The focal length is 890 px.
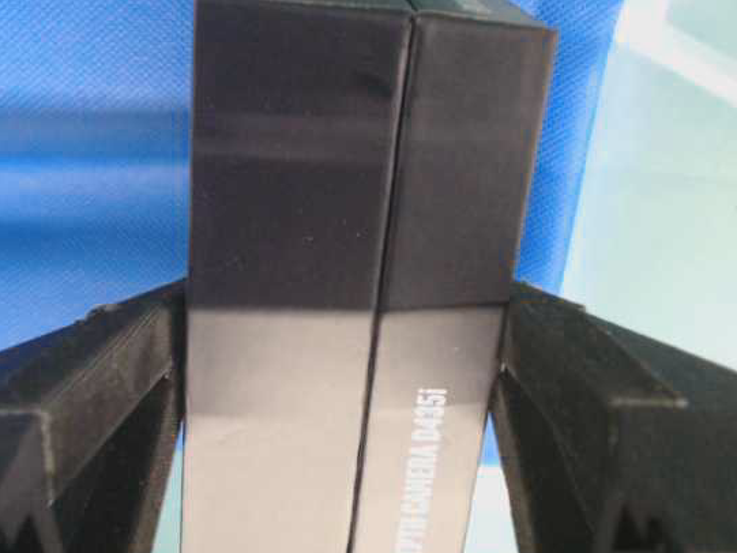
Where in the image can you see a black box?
(360,275)

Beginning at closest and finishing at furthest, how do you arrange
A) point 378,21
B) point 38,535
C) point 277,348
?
1. point 38,535
2. point 378,21
3. point 277,348

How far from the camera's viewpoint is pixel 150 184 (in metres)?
0.223

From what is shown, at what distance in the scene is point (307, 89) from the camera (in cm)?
11.8

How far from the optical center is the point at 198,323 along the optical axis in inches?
5.26

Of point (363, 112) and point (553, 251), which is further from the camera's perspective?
point (553, 251)

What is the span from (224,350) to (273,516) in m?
0.036

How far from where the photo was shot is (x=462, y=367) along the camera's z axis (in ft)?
0.471

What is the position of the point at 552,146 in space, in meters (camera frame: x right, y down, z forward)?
(0.046, -0.033, 0.224)

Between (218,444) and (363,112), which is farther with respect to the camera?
(218,444)

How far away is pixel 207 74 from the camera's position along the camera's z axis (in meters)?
0.116

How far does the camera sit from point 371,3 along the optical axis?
118mm

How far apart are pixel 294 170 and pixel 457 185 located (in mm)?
23

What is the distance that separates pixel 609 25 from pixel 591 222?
0.054 m

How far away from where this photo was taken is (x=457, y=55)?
0.392 feet

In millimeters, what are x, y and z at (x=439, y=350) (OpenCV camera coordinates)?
(11, 12, 141)

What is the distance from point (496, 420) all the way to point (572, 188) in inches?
4.13

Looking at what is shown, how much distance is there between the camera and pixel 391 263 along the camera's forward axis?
0.133 meters
